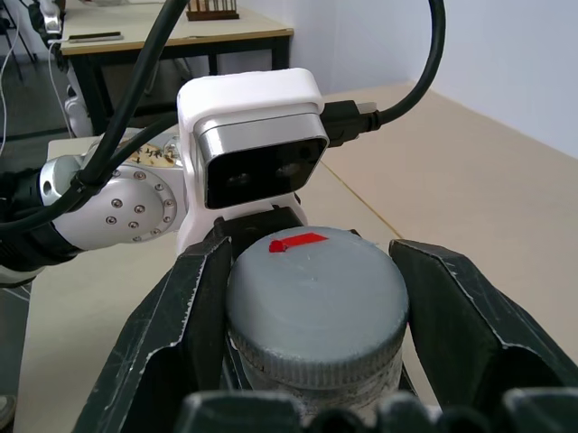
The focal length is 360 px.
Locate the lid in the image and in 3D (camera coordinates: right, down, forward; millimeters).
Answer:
(316,289), at (8, 18, 89)

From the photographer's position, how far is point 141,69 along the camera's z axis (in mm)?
112

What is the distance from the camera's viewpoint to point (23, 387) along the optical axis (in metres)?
0.27

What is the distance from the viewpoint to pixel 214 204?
0.455ft

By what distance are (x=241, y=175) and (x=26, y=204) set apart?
0.16m

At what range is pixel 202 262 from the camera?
0.08m

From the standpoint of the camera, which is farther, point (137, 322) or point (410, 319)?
point (410, 319)

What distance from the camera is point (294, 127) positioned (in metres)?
0.12

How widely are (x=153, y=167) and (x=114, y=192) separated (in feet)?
0.08

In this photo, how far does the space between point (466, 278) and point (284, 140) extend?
0.221 ft

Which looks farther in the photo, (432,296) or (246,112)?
(246,112)

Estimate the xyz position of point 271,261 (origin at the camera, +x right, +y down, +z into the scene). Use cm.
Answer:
(-0.3, 1.2, 9.9)

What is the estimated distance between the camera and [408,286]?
94 millimetres

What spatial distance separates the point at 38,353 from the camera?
0.967ft

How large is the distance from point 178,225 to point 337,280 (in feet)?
0.51

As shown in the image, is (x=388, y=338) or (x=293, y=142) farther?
(x=293, y=142)

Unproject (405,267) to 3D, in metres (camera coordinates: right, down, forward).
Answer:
(0.033, 0.014, 0.096)

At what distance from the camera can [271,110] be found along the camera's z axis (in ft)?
0.38
